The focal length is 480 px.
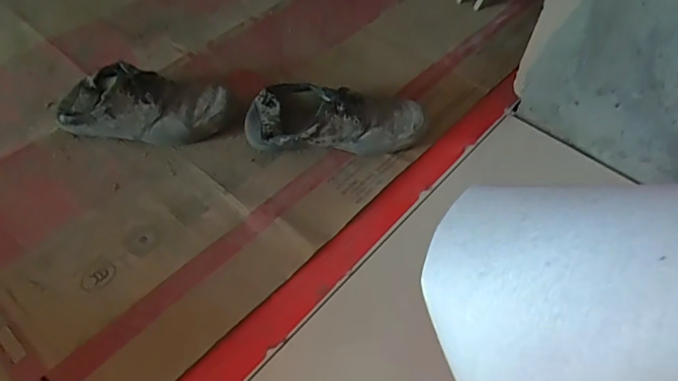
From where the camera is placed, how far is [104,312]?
566mm

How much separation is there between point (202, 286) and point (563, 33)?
22.37 inches

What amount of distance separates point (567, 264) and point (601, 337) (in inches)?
1.91

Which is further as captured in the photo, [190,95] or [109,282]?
[190,95]

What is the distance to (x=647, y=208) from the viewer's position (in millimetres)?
301

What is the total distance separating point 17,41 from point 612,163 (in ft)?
3.225

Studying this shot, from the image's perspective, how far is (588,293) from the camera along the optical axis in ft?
0.979

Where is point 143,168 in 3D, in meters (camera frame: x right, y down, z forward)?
(-0.278, -0.031, 0.689)

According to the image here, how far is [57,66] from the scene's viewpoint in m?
0.812

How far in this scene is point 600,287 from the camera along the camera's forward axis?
0.294 meters

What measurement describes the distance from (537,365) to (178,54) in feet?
2.464

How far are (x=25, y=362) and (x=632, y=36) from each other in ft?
2.597

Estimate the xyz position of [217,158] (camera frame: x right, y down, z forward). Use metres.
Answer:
(-0.176, -0.046, 0.702)

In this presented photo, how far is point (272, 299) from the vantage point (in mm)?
581

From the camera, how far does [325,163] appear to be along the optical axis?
0.714 metres

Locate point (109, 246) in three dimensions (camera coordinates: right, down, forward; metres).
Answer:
(-0.292, 0.072, 0.616)

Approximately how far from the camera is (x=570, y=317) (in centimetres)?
30.4

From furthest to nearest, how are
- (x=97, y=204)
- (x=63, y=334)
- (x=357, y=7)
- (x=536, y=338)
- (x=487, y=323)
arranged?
(x=357, y=7), (x=97, y=204), (x=63, y=334), (x=487, y=323), (x=536, y=338)

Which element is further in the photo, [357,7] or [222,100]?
[357,7]

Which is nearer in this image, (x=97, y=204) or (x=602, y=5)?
(x=602, y=5)

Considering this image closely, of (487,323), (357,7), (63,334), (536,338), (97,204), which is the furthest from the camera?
(357,7)

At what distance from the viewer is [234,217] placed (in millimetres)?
651
